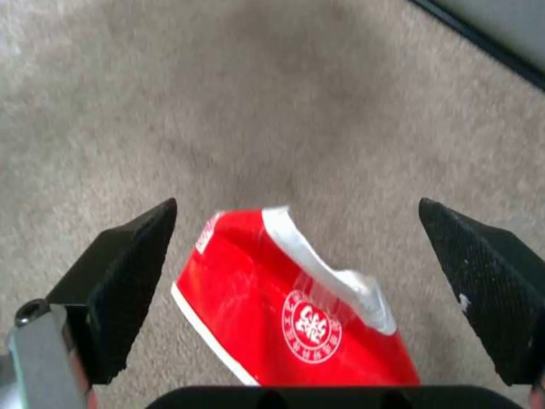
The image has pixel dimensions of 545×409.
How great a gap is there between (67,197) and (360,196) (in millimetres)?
249

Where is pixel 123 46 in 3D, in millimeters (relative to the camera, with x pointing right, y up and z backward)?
(-159, 125, -290)

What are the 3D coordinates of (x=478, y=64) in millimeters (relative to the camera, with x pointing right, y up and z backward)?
(239, 122, -319)

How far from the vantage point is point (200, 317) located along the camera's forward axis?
0.636 feet

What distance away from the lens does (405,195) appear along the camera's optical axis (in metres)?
0.248

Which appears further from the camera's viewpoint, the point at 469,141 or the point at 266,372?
the point at 469,141

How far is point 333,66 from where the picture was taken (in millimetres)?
302

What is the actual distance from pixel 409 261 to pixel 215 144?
184 millimetres

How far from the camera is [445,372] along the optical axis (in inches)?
7.79

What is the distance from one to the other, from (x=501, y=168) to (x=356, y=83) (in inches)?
6.03

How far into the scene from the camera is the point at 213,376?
18.7 cm

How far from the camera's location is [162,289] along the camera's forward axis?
0.670ft

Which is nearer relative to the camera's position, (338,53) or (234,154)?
(234,154)

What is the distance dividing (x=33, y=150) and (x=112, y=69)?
90mm

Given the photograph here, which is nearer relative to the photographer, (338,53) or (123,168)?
(123,168)

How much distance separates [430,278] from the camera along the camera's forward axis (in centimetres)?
22.1

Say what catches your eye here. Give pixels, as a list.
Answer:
- carton [283,307]

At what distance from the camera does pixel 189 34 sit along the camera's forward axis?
11.91 inches
